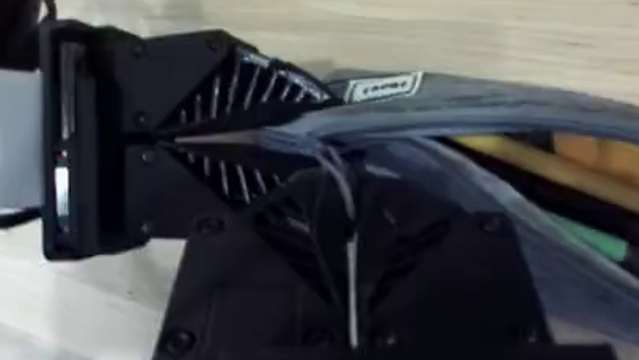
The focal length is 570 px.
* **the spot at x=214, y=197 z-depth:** 241 mm
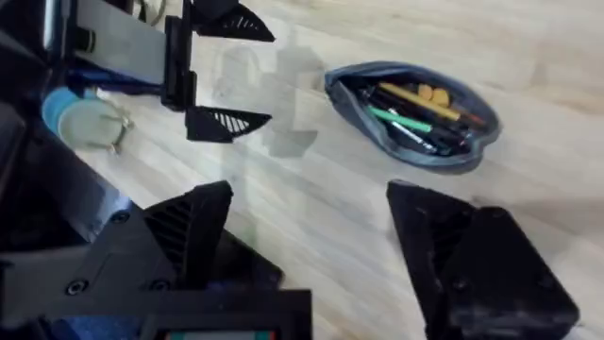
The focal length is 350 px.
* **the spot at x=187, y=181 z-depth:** 673 mm
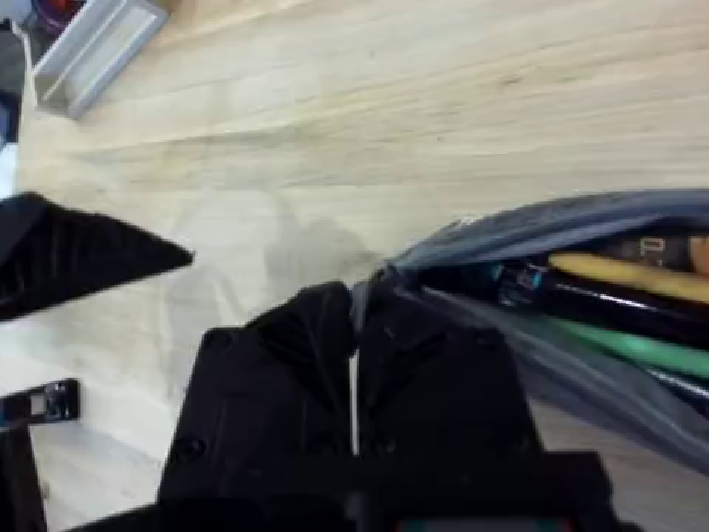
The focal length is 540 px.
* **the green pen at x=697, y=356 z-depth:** 222 mm
